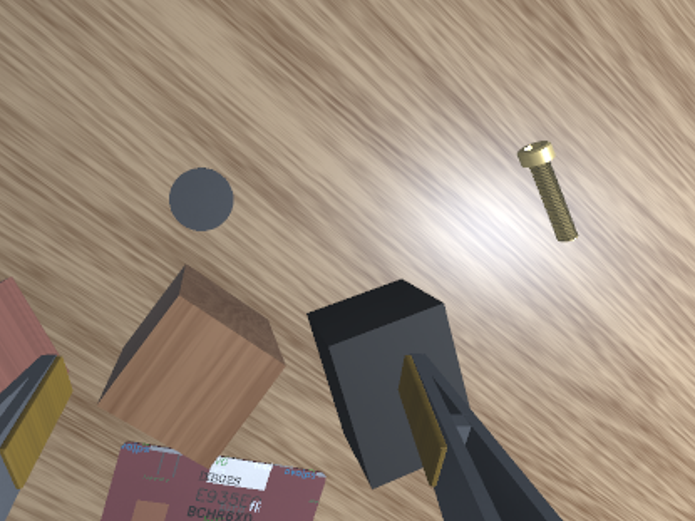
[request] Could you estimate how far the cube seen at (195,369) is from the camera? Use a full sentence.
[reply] The range from the camera to the cube seen at (195,369) is 12.1 centimetres.
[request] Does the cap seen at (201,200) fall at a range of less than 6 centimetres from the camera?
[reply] No.
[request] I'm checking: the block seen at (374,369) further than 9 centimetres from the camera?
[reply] Yes.
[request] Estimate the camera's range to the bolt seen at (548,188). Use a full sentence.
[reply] As far as I can tell, the bolt seen at (548,188) is 18.4 centimetres from the camera.
